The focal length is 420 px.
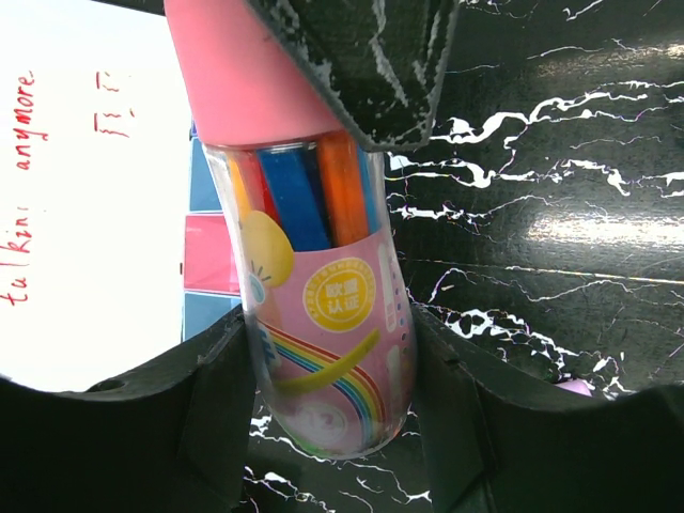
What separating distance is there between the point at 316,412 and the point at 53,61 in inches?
19.25

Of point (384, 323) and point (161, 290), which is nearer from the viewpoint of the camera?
point (384, 323)

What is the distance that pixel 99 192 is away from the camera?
43.5 centimetres

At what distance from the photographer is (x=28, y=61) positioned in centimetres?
41.4

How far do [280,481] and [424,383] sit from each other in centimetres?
37.9

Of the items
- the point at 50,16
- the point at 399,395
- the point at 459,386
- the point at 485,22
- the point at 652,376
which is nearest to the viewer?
the point at 459,386

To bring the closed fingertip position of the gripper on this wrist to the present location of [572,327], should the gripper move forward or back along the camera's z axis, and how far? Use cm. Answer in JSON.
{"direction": "forward", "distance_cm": 18.0}

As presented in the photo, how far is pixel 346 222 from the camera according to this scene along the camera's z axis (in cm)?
9.2

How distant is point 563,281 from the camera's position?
13.10 inches

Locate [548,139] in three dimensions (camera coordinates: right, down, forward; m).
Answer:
(0.168, -0.099, 0.339)

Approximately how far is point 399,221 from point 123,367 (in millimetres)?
331

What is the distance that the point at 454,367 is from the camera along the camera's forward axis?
0.09 metres

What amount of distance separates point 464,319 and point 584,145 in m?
0.17

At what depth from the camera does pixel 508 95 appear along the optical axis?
35.2cm

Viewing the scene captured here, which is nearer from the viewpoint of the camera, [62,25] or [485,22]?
[485,22]

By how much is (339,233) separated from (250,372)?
0.06 m

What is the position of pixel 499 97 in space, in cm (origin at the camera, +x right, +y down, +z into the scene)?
(13.4, -13.9, 35.4)

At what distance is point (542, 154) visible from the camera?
1.116 feet

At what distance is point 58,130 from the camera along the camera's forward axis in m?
0.42

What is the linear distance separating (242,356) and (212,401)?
1.01 inches

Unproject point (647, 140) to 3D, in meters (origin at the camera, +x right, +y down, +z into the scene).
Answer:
(0.229, -0.091, 0.311)

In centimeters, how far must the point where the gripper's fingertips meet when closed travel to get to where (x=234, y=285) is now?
25.3

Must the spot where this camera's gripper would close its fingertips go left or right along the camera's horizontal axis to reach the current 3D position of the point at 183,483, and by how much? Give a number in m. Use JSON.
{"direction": "left", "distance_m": 0.027}

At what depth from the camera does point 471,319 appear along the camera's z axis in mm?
361

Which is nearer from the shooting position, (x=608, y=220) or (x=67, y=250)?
(x=608, y=220)

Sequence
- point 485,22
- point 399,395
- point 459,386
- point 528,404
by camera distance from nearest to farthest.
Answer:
point 528,404, point 459,386, point 399,395, point 485,22

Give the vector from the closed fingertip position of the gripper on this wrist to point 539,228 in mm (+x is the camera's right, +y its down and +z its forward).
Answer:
(163, -46, 191)
